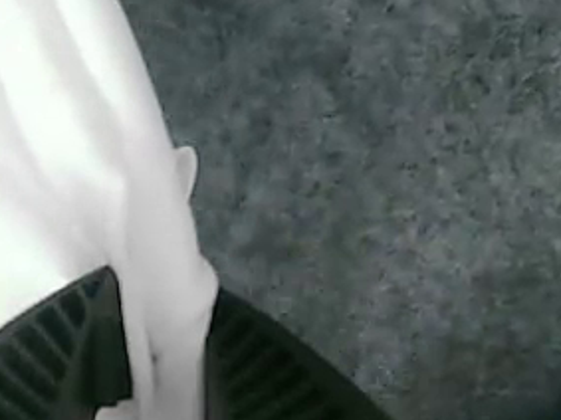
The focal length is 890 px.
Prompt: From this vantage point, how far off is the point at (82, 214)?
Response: 133 mm

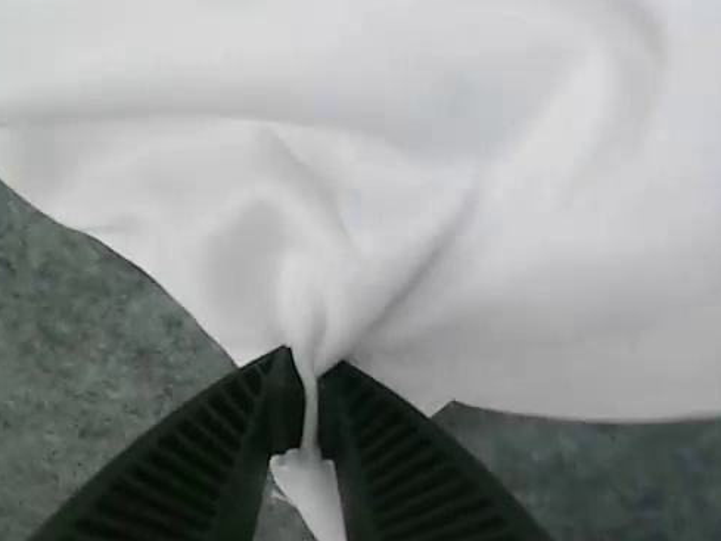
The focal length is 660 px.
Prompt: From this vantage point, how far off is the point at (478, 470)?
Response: 96 mm

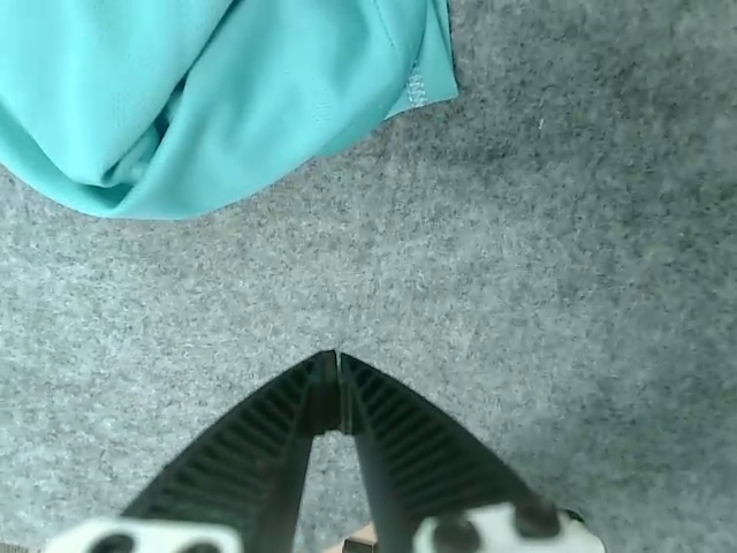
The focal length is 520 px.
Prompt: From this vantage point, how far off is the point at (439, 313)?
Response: 222 mm

